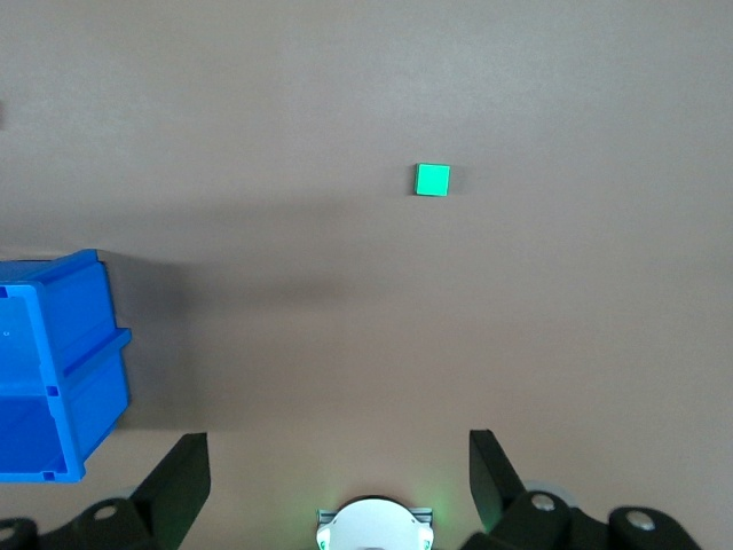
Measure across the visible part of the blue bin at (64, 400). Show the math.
True size ≈ 26.8 cm
Edges: (65, 257), (65, 481)
Size in pixels = 481 - 257 = 224 px
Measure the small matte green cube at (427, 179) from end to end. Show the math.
True size ≈ 3.7 cm
Edges: (416, 179), (448, 179)
Size in pixels = 448 - 416 = 32 px
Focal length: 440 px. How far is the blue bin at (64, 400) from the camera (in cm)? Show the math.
Depth = focal length · true size / size in pixels = 440 · 26.8 / 224 = 52.6 cm
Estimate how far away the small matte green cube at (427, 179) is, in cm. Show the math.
Depth = focal length · true size / size in pixels = 440 · 3.7 / 32 = 50.9 cm
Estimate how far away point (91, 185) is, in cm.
56.5
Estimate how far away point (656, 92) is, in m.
0.507
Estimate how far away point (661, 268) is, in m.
0.572
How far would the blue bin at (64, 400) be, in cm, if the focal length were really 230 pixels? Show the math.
Depth = focal length · true size / size in pixels = 230 · 26.8 / 224 = 27.5 cm
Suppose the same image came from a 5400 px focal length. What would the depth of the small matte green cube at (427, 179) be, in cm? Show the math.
Depth = focal length · true size / size in pixels = 5400 · 3.7 / 32 = 624.4 cm
